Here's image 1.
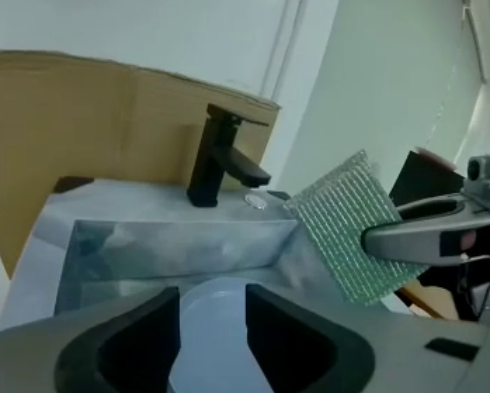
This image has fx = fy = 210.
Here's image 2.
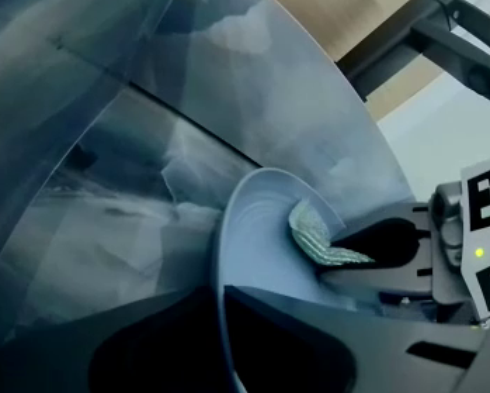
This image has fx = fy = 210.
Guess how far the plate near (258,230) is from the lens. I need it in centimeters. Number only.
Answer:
17.1
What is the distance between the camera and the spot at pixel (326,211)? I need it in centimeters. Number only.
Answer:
24.9
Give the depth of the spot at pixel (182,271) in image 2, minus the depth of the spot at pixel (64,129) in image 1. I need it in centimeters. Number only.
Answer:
-14.6
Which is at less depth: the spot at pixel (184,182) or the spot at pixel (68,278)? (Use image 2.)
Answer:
spot at pixel (68,278)
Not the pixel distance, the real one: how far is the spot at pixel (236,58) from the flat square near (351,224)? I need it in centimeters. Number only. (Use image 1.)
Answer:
37.2
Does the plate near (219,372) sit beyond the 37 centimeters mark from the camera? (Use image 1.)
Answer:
no
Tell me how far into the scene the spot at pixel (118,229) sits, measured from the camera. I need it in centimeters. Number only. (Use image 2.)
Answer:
9.7
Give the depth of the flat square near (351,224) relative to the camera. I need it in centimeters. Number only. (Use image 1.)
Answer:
17.8
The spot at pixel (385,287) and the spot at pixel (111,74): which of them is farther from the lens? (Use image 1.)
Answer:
spot at pixel (111,74)
